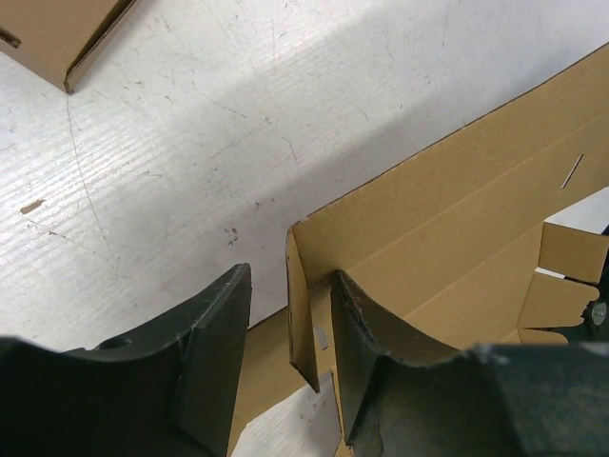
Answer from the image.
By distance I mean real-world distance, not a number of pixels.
Euclidean point [217, 30]–point [294, 116]: 7.2 cm
point [577, 274] camera distance: 26.6 cm
viewer distance to point [450, 344]: 27.5 cm
deeper of point [532, 154] and point [135, 346]: point [532, 154]
point-to-point distance point [577, 274]–point [532, 154]: 14.3 cm
depth reading for point [217, 30]: 23.3 cm
farther from camera (point [456, 100] vs point [294, 116]): point [456, 100]
est. distance point [456, 100] to point [135, 346]: 33.1 cm
